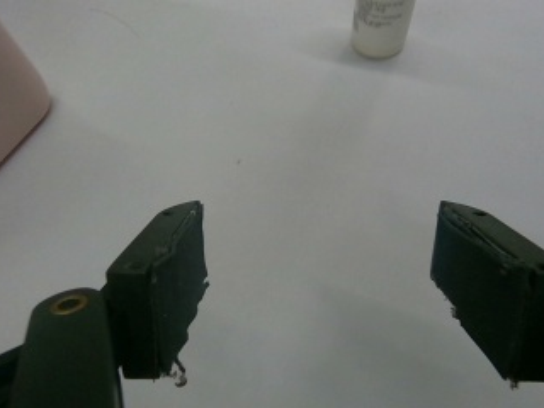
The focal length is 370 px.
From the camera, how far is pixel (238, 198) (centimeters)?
17.1 centimeters
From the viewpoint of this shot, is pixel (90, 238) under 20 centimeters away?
Yes
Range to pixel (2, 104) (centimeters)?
18.2 centimeters
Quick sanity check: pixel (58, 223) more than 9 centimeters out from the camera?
Yes
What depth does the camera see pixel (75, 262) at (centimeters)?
16.3 centimeters
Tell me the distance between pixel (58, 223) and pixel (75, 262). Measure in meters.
0.024 meters
